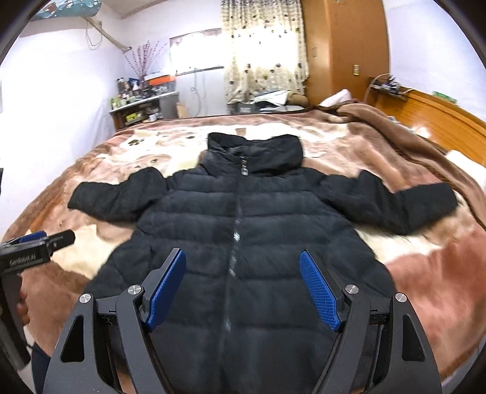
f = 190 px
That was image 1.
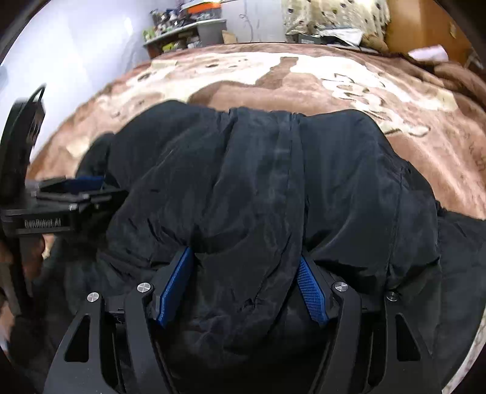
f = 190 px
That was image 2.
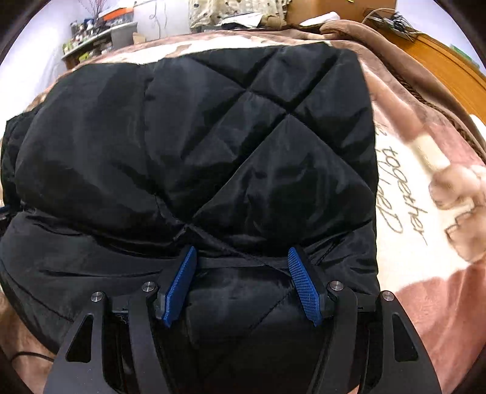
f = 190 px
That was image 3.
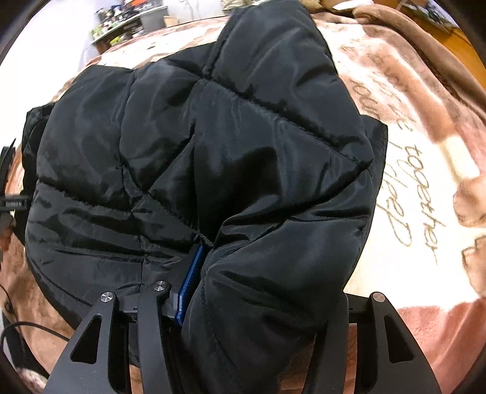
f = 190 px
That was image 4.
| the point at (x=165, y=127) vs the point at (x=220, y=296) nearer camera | point at (x=220, y=296) |
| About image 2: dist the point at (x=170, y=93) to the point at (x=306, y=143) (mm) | 438 |
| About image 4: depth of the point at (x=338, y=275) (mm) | 64 |
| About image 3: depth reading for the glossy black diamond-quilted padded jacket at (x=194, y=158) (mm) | 94 |
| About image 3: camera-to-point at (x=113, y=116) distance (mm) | 87 |
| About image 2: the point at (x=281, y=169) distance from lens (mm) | 123 |
